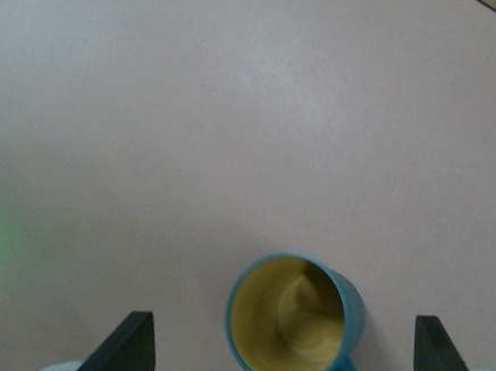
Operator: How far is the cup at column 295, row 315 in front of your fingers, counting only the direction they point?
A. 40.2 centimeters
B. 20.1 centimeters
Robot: B
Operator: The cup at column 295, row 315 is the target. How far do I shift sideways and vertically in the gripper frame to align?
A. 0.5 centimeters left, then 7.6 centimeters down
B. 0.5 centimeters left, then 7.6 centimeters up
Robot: A
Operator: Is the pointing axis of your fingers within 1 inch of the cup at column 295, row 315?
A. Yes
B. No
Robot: B
